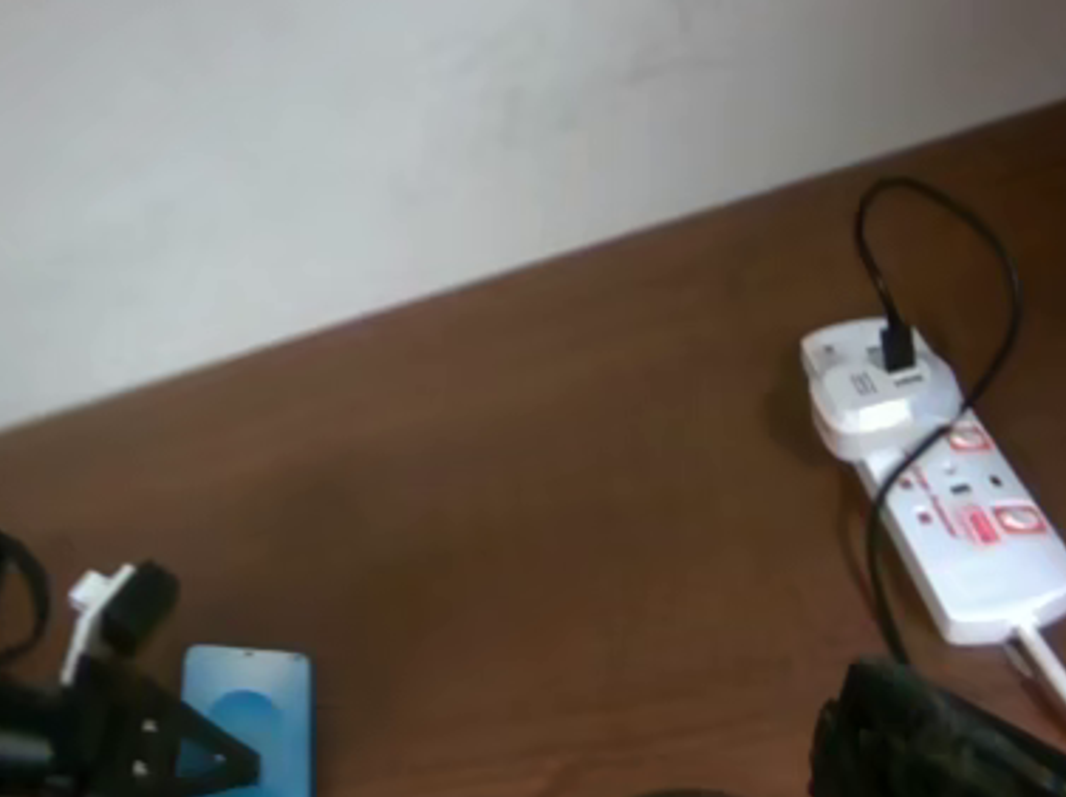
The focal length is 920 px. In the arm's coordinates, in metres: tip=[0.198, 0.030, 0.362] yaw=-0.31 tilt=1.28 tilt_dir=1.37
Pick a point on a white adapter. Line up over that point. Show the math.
White adapter: pixel (1002, 580)
Where the gripper would land: below the image
Offset right in the image: about 0.171 m
Offset up in the image: about 0.200 m
Image right, in the arm's axes = (cos(yaw), sin(yaw)) = (cos(-0.31), sin(-0.31)) = (0.952, -0.305)
Image up, in the arm's axes = (-sin(yaw), cos(yaw)) = (0.305, 0.952)
Move = offset right * image right + offset up * image up = 0.171 * (0.952, -0.305) + 0.200 * (0.305, 0.952) = (0.224, 0.138) m
Goal = tip + move = (0.198, 0.030) + (0.224, 0.138) = (0.422, 0.168) m
Distance to move = sqrt(0.224^2 + 0.138^2) = 0.263 m
Lined up to begin with (within 0.02 m)? 0.263 >= 0.02, so no
